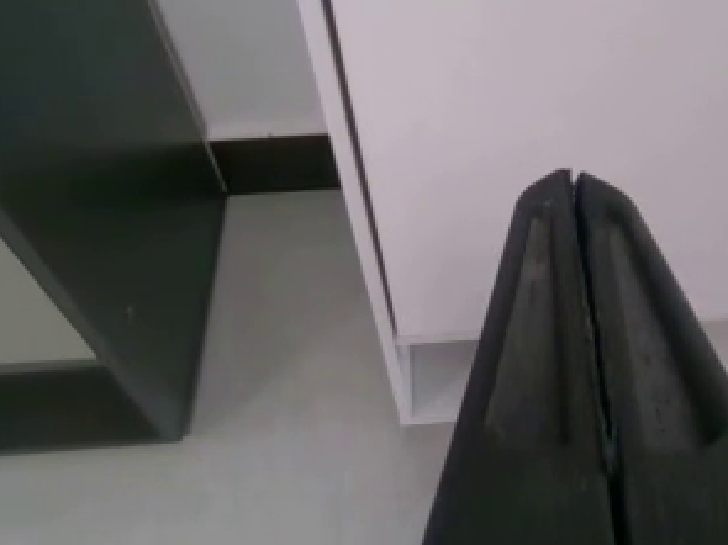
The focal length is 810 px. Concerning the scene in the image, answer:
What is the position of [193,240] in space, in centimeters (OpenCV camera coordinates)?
(-10.9, -2.2, 56.0)

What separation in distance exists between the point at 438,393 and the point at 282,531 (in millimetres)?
118

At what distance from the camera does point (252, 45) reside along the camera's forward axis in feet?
1.734

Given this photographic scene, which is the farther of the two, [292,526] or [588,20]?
[292,526]

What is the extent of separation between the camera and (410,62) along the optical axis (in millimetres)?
268

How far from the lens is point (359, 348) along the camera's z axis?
1.794 feet

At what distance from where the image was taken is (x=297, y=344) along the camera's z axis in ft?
1.816

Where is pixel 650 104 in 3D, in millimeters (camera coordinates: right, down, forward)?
(104, -61, 280)

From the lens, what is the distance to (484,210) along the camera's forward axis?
13.01 inches

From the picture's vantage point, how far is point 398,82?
275 mm

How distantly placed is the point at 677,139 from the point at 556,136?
48 millimetres

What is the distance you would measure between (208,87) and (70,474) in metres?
0.256

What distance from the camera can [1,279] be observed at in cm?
37.7

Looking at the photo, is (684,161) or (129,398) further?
(129,398)

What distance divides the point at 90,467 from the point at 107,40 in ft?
0.826

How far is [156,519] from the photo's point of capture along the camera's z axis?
1.636 feet

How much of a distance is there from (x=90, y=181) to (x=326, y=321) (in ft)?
0.644

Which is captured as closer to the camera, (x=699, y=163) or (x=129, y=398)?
(x=699, y=163)

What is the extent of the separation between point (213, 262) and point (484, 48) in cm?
37.0

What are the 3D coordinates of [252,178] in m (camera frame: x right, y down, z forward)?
(-0.080, -0.070, 0.620)

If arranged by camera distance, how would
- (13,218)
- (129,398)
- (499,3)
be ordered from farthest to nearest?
(129,398), (13,218), (499,3)

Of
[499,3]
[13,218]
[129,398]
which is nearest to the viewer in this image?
[499,3]

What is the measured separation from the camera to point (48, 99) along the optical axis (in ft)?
1.244
